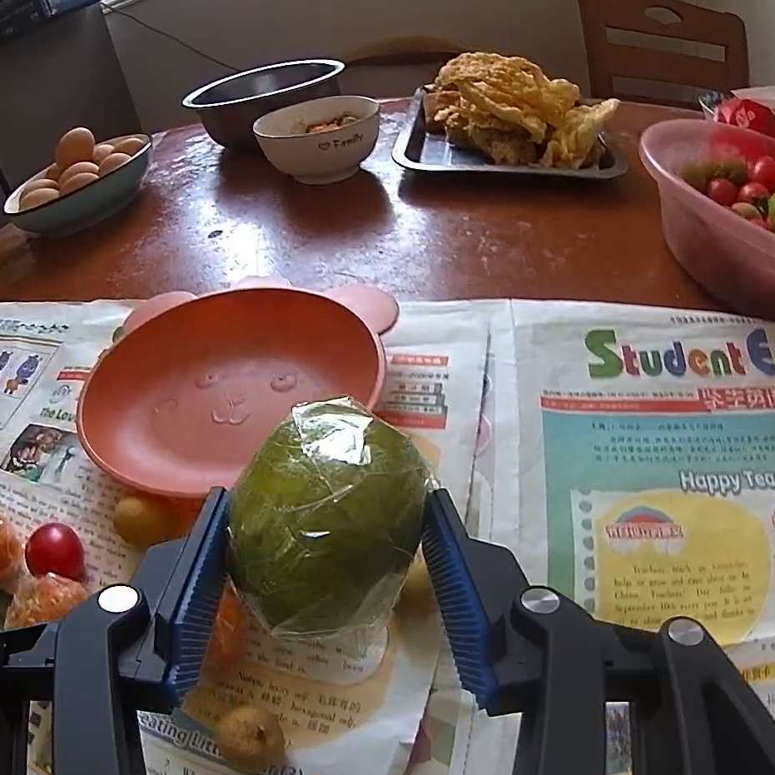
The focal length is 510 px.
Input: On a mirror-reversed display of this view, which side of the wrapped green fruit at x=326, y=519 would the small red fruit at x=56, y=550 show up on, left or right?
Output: right
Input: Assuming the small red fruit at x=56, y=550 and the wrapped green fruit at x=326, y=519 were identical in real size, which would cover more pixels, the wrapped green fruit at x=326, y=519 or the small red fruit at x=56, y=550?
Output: the wrapped green fruit
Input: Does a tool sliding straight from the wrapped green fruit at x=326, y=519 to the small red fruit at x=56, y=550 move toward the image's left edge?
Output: yes
